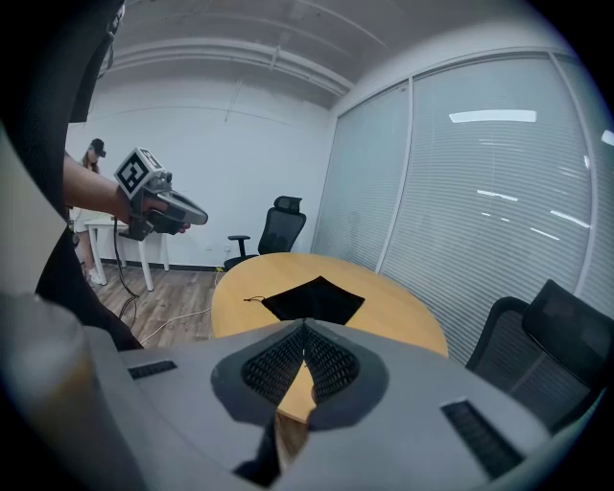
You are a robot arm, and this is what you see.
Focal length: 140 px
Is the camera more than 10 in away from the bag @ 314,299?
Yep
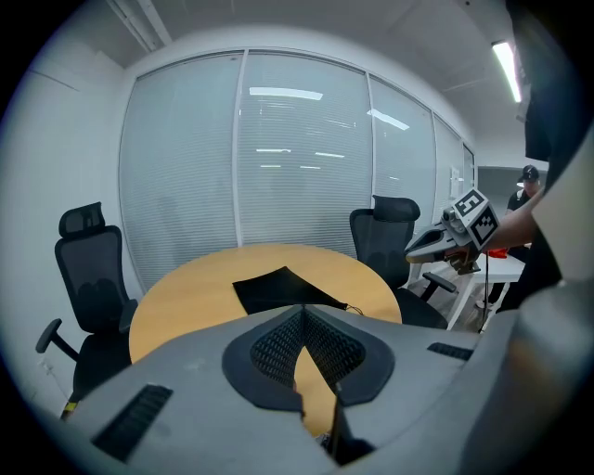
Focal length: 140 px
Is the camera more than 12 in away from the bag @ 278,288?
Yep
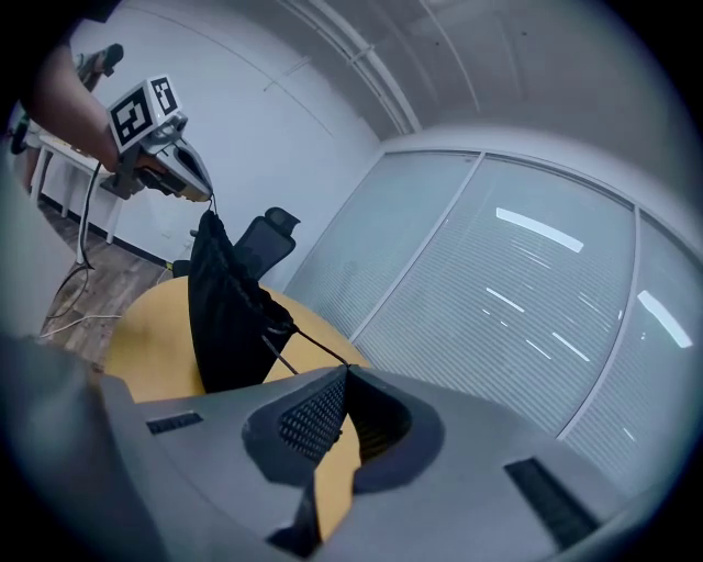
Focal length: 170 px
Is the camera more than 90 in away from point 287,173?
Nope
